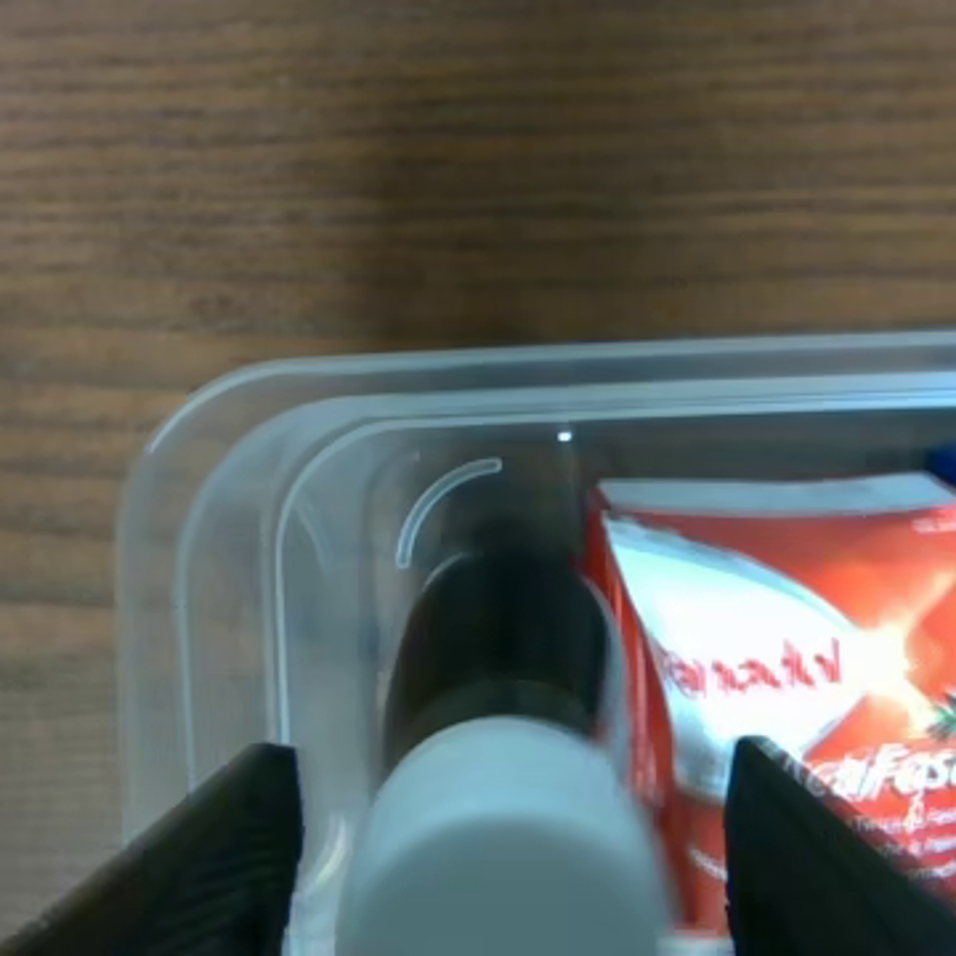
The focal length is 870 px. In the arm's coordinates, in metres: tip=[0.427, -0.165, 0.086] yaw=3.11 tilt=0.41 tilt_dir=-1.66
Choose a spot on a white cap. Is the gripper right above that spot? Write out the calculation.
White cap: at (503, 859)
Where the gripper would land: (481, 784)
Gap right in the image ≈ 0.002 m
Gap up in the image ≈ 0.004 m
Image right, in the arm's axes = (cos(yaw), sin(yaw)) = (cos(3.11), sin(3.11)) = (-1.000, 0.032)
Image up, in the arm's axes = (-sin(yaw), cos(yaw)) = (-0.032, -1.000)
Move = gap right * image right + gap up * image up = 0.002 * (-1.000, 0.032) + 0.004 * (-0.032, -1.000) = (-0.002, -0.004) m
New position = tip + move = (0.427, -0.165) + (-0.002, -0.004) = (0.425, -0.169) m
Distance to move = sqrt((-0.002)^2 + (-0.004)^2) = 0.004 m
Lined up (within 0.02 m)? 0.004 < 0.02, so yes
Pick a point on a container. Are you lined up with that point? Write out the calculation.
Container: at (327, 468)
Where the gripper would land: (481, 784)
Gap right in the image ≈ -0.032 m
Gap up in the image ≈ 0.031 m
Image right, in the arm's axes = (cos(yaw), sin(yaw)) = (cos(3.11), sin(3.11)) = (-1.000, 0.032)
Image up, in the arm's axes = (-sin(yaw), cos(yaw)) = (-0.032, -1.000)
Move = gap right * image right + gap up * image up = -0.032 * (-1.000, 0.032) + 0.031 * (-0.032, -1.000) = (0.031, -0.032) m
New position = tip + move = (0.427, -0.165) + (0.031, -0.032) = (0.458, -0.197) m
Distance to move = sqrt(0.031^2 + (-0.032)^2) = 0.045 m
Lined up (within 0.02 m)? 0.045 >= 0.02, so no
